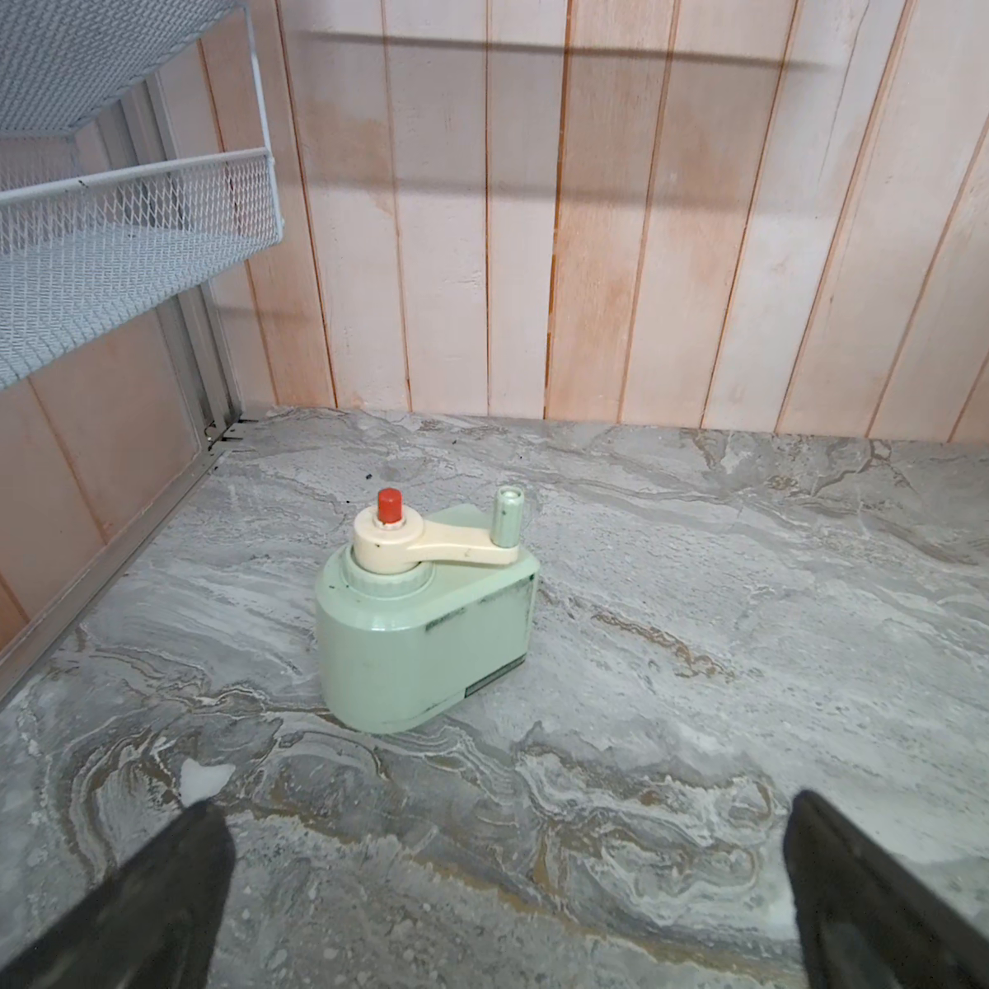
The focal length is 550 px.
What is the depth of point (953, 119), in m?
0.369
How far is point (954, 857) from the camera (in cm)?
19.9
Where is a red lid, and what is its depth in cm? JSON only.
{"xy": [389, 503], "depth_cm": 19.7}
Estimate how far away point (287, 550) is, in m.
0.321
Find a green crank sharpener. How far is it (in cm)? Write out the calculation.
Position in the image: (428, 588)
Edges: (315, 611), (532, 608)
Size in the image = sqrt((532 - 315)^2 + (611 - 608)^2) = 217 px
Real size: about 8.6 cm
Distance from the camera = focal length * real size / size in the image = 550 * 8.6 / 217 = 21.8 cm
